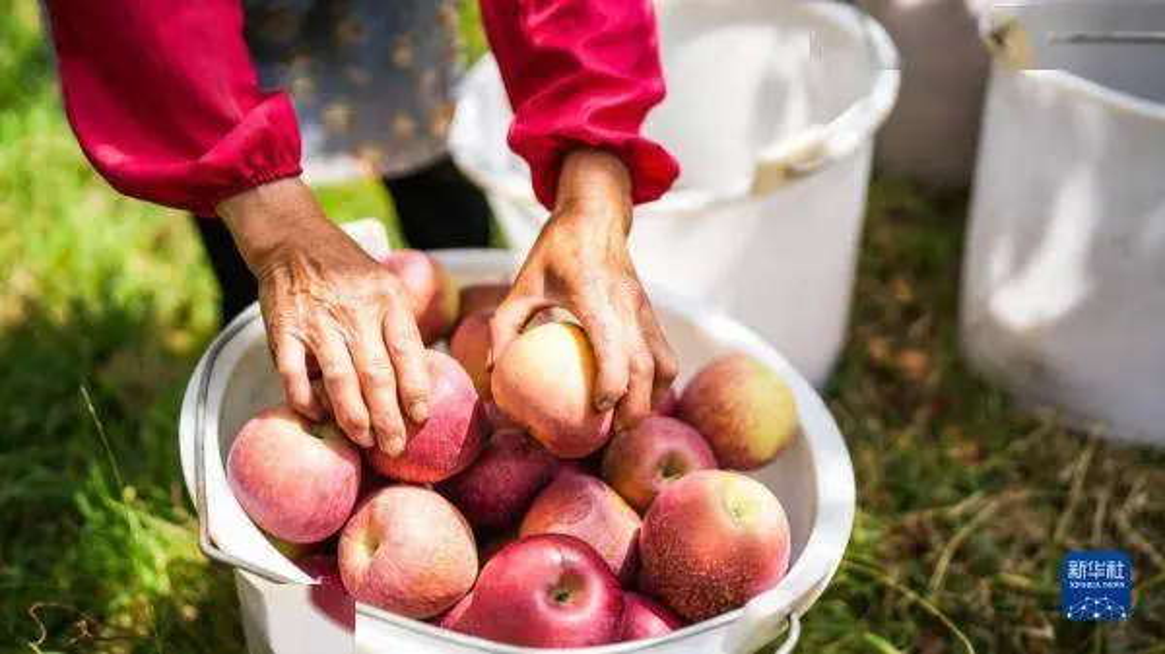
- ok so pixel (x=734, y=259) and the bucket handle seen at (x=245, y=319), which one is further away from the camera in this shot
- Pixel (x=734, y=259)
- Of pixel (x=111, y=352) and pixel (x=789, y=402), which is a longer way from the camera?
- Pixel (x=111, y=352)
- Estimate the distance between the camera and the apple seen at (x=713, y=542). Give it in centimeters.
- 100.9 cm
- Report the depth value at pixel (x=709, y=505). Give it in centimeters.
- 101.9 cm
- I'm wondering how far the bucket handle seen at (x=245, y=319) is from the apple seen at (x=713, y=542). Give it in centimeters.
- 29.4 cm
